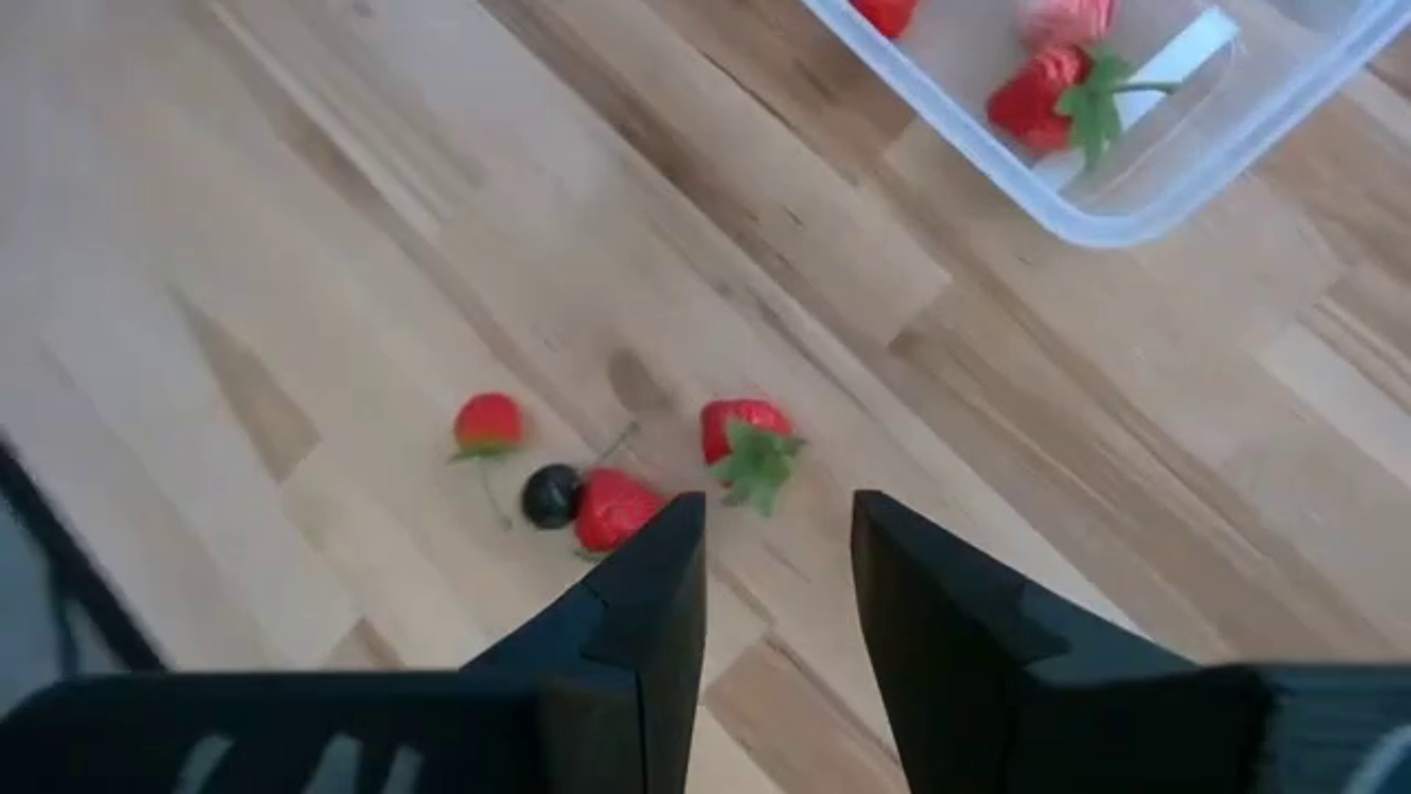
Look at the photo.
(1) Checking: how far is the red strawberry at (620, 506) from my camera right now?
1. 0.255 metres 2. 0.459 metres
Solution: 1
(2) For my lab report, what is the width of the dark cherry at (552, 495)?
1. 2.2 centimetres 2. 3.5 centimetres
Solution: 1
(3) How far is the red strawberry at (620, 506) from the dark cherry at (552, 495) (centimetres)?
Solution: 2.9 centimetres.
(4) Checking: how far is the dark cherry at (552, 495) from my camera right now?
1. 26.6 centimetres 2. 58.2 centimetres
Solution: 1
